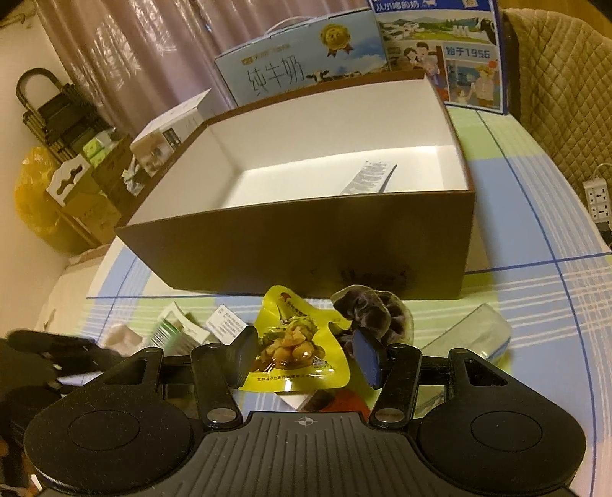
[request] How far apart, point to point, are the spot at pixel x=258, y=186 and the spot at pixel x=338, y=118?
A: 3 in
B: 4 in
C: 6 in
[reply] C
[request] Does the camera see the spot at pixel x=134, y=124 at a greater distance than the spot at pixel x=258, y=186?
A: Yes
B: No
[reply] A
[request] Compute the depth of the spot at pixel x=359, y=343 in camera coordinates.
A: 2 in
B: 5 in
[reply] B
